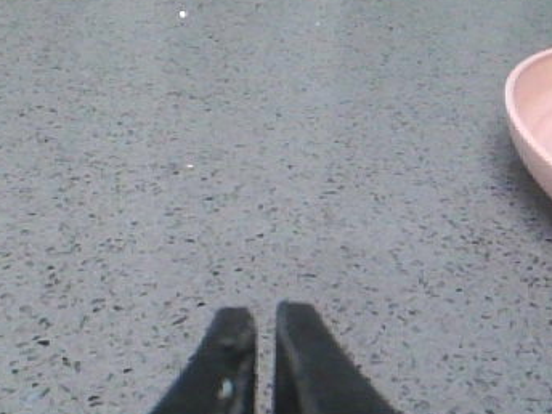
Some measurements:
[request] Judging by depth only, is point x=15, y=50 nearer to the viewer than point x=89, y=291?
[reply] Nope
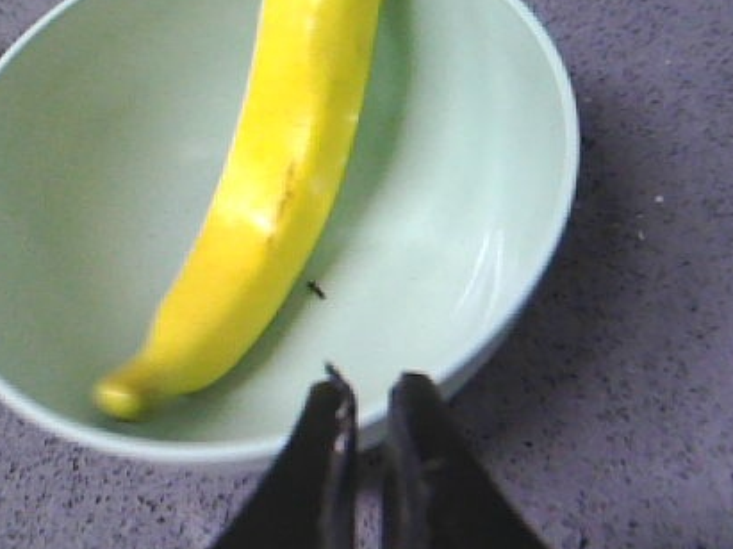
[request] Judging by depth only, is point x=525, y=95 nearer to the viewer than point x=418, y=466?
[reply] Nope
